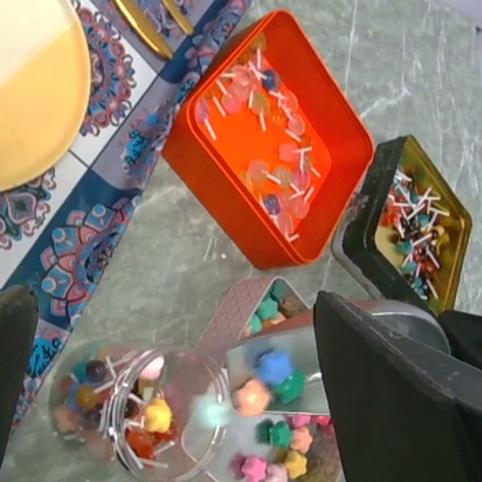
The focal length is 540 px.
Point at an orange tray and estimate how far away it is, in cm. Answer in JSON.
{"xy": [211, 166], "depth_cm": 43.9}
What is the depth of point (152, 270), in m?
0.444
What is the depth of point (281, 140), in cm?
55.5
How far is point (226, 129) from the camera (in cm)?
50.5
